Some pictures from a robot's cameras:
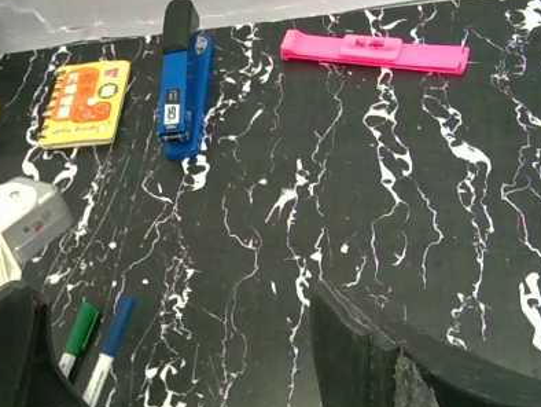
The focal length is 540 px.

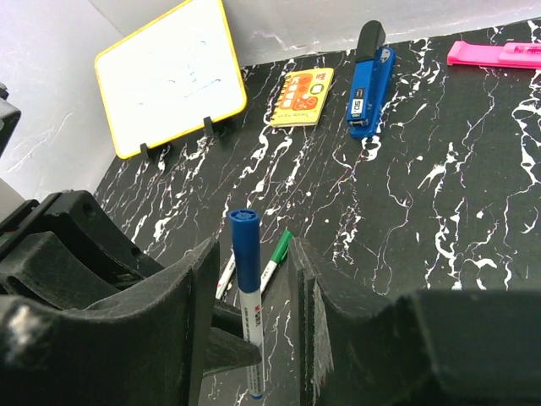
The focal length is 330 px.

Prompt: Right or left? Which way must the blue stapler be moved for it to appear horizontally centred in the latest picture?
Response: left

